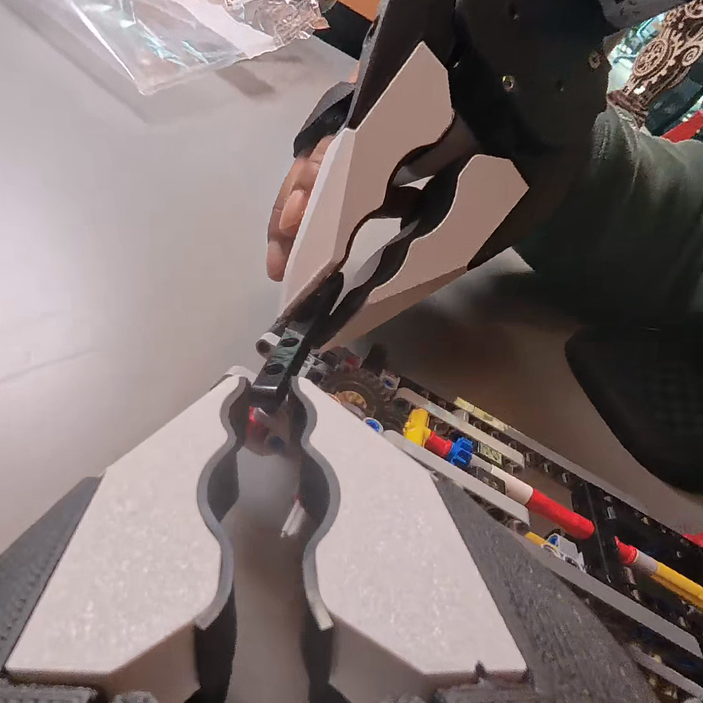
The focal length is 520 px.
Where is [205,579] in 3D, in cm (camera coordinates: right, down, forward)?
(-2.2, 3.4, 6.9)

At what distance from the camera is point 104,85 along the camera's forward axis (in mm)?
328

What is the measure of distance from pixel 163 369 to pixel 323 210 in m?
0.088

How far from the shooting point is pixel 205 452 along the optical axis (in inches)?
3.82

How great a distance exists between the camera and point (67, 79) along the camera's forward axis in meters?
0.312

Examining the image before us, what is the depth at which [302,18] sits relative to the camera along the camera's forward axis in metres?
0.468

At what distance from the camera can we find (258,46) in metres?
0.414

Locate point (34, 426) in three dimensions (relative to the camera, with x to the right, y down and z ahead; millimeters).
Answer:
(-109, 26, 159)

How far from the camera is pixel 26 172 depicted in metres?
0.240

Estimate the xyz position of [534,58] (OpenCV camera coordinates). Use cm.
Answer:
(6.0, -10.0, 21.6)

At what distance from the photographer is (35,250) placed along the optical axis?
8.34 inches

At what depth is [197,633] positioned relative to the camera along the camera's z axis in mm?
61

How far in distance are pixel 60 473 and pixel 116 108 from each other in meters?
0.249

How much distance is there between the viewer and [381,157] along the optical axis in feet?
0.621
